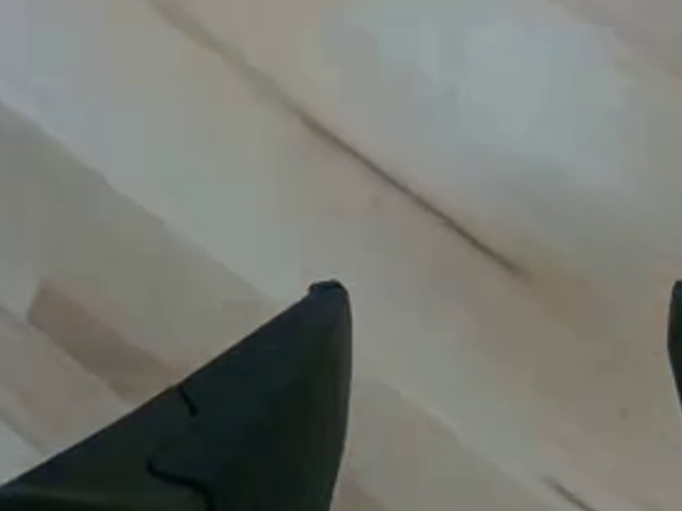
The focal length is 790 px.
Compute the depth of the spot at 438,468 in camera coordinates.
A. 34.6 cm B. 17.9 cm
B.

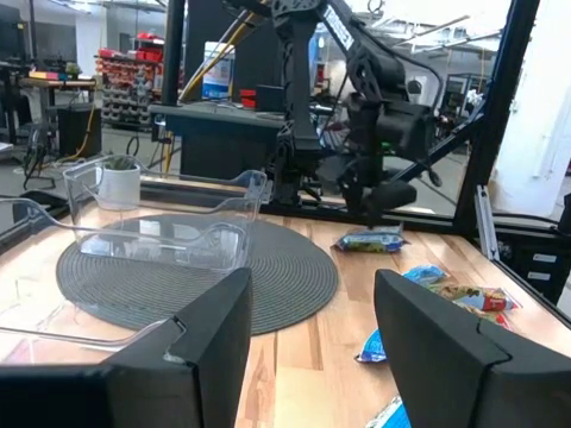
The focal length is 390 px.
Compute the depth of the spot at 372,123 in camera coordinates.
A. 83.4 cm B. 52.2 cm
B.

